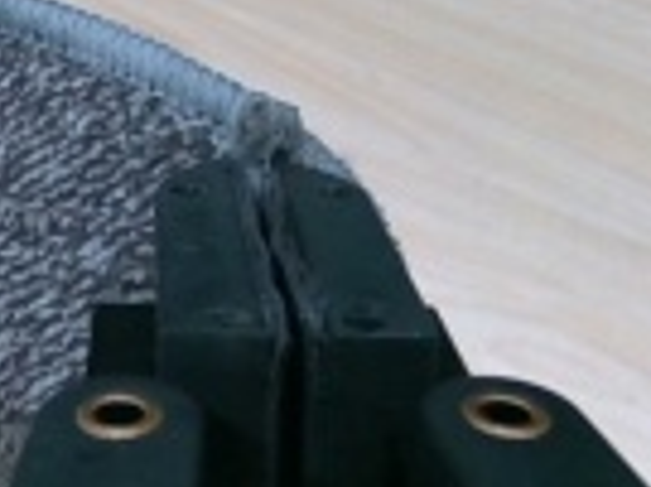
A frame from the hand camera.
Question: Please tell me whether pixel [624, 209] or pixel [209, 257] is farther from the camera.
Answer: pixel [624, 209]

Question: Please tell me whether pixel [311, 238] or pixel [26, 147] is farther from the camera.
Answer: pixel [26, 147]

Question: Please tell me whether pixel [614, 238] or pixel [412, 397] is farther from the camera.
Answer: pixel [614, 238]

Question: i need the depth for pixel [547, 248]
(Unit: millimetres)
Answer: 312

Question: Can you measure pixel [26, 147] to pixel [412, 397] (millimetres)?
Answer: 56

